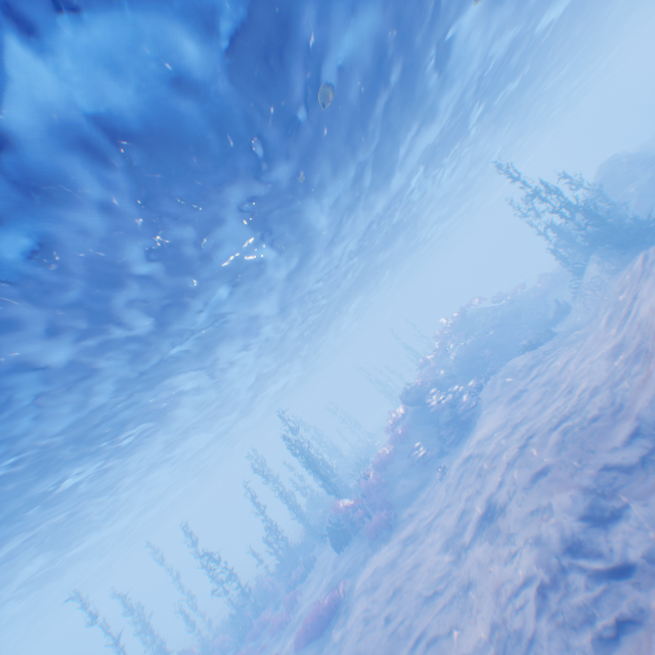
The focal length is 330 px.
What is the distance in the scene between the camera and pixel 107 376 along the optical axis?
1284 centimetres

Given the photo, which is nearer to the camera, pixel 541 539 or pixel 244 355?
pixel 541 539

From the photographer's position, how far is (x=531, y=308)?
79.7ft

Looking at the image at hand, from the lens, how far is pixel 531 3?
612 inches

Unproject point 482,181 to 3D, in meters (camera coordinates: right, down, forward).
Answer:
(18.60, -17.49, 39.28)

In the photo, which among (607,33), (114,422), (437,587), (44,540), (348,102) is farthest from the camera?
(607,33)

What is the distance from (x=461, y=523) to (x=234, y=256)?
12317 millimetres

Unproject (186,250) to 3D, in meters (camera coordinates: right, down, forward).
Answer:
(-4.66, -2.56, 10.84)

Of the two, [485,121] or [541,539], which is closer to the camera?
[541,539]

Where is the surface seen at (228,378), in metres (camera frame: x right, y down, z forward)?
(-7.26, 3.72, 24.06)

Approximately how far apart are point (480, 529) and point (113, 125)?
13.1 metres

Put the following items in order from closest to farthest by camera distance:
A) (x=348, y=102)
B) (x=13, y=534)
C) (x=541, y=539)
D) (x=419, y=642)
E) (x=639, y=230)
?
(x=541, y=539)
(x=419, y=642)
(x=348, y=102)
(x=639, y=230)
(x=13, y=534)

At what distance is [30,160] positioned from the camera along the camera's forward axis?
6039mm

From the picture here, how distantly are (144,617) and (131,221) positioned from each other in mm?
28641

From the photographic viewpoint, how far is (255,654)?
15609 mm

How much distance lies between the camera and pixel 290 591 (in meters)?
17.8

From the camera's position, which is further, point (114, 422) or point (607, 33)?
point (607, 33)

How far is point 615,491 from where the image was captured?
6035mm

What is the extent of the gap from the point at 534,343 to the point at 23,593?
138 feet

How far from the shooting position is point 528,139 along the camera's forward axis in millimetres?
40969

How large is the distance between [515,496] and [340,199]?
13767 mm

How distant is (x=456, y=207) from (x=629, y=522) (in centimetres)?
3973

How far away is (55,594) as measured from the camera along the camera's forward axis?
117ft
